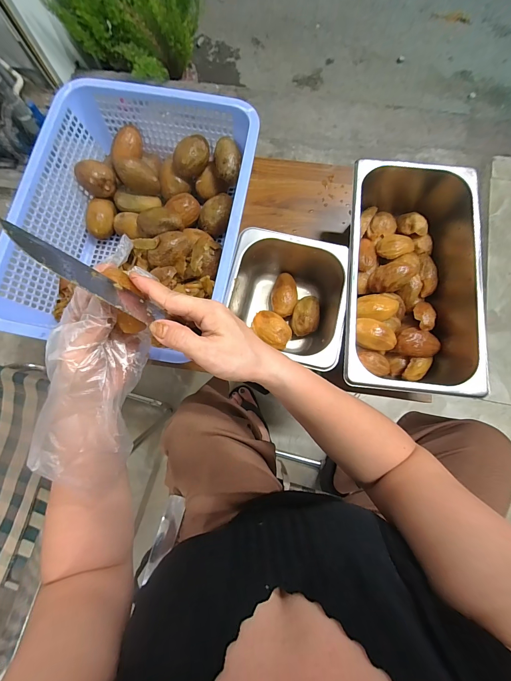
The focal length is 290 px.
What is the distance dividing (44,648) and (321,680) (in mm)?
194

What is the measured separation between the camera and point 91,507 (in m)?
0.285

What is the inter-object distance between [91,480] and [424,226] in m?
0.546

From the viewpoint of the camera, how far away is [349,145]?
3.580 feet

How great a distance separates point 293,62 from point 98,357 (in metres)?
1.938

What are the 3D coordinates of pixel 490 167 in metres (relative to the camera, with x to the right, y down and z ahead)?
(0.869, -0.642, 1.075)

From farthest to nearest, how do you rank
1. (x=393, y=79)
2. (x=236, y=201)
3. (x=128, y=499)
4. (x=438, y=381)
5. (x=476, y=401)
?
(x=393, y=79)
(x=476, y=401)
(x=438, y=381)
(x=236, y=201)
(x=128, y=499)

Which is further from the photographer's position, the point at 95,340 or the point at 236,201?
the point at 236,201

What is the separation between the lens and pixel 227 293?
37.0 centimetres

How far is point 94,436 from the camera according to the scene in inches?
10.76

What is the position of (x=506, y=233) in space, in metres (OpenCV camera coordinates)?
(0.925, -0.393, 1.067)

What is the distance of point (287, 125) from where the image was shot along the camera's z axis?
1.106 meters

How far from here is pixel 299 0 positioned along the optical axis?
1596 millimetres

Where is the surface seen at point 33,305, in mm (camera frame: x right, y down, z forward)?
(-316, -49, 412)

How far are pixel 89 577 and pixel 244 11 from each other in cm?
239.2

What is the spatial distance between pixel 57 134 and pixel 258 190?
1.008ft

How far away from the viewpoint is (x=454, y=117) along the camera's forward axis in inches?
44.55

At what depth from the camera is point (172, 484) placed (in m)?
0.465

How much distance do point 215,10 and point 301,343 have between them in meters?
2.143

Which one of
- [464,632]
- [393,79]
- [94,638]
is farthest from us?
[393,79]

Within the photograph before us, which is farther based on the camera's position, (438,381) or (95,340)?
(438,381)

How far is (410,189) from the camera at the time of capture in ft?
1.561

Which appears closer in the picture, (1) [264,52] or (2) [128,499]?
(2) [128,499]
